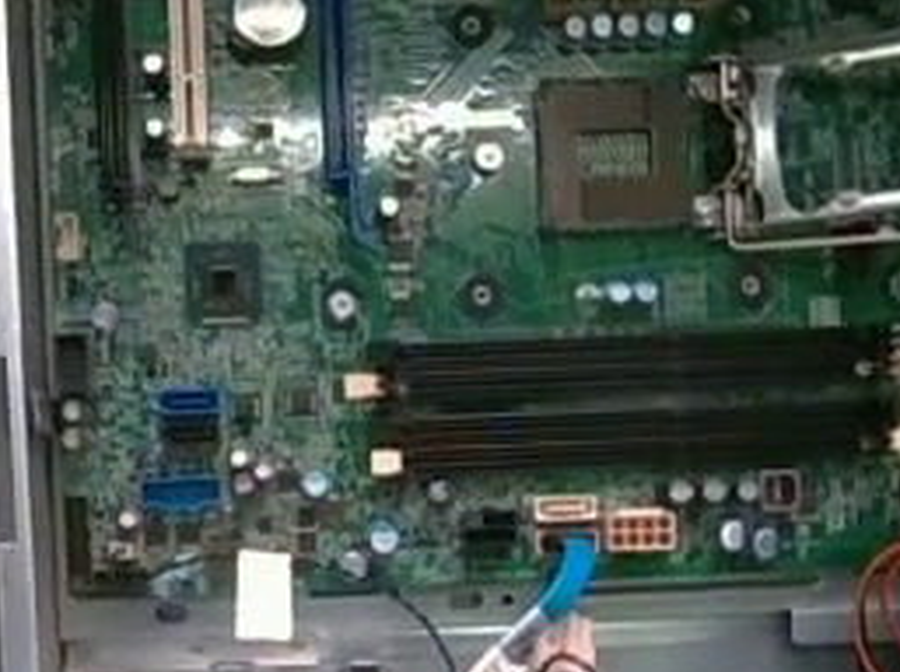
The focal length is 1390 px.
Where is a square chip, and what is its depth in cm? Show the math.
Location: (607, 138)
Endpoints: (537, 155), (688, 155)
Apparent span = 688 - 537 = 151 px
Real span: about 4.2 cm
Depth = focal length * real span / apparent span = 1390 * 4.2 / 151 = 38.7 cm
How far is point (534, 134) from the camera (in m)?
0.389
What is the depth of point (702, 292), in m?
0.390
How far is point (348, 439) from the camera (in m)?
0.391
